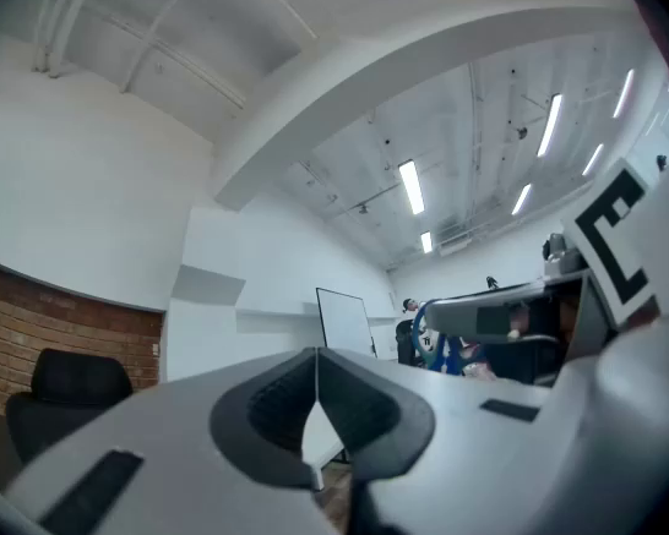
### Estimate how far from the lens point (295, 179) is. In m, please. Tell me briefly.
2.1 m from the camera.

### I'd like the distance from the camera to point (395, 160). In m, please. Answer in a sentence.
The camera is 2.5 m from point (395, 160).

### What's the range from the camera to point (362, 307), in m? Tell me briefly.
Around 2.6 m.

### Is point (230, 109) more distant from the camera than 0.58 m?
Yep.

### Give the depth of point (201, 179) relative to the camera. In m, please. Tell me briefly.
1.2 m from the camera.

